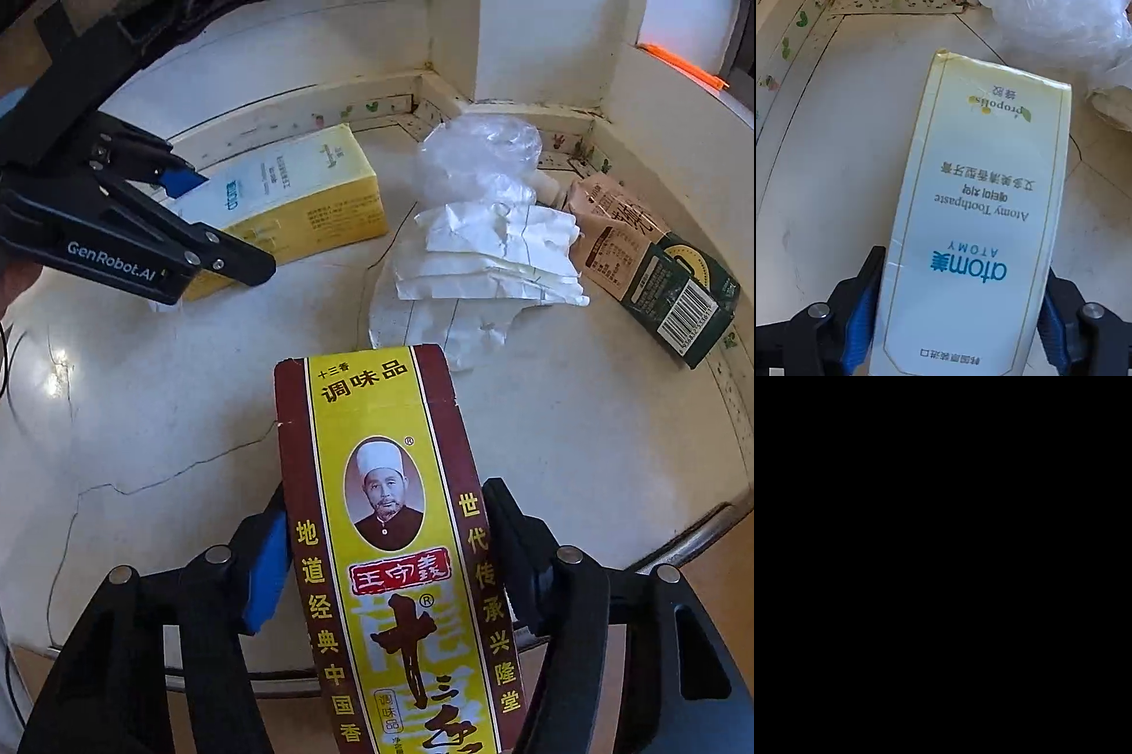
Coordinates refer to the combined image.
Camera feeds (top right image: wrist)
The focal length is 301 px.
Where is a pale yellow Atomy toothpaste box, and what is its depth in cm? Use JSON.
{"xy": [981, 216], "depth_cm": 9.5}
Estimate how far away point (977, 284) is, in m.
0.09
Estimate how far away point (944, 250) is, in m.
0.09
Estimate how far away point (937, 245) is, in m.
0.09
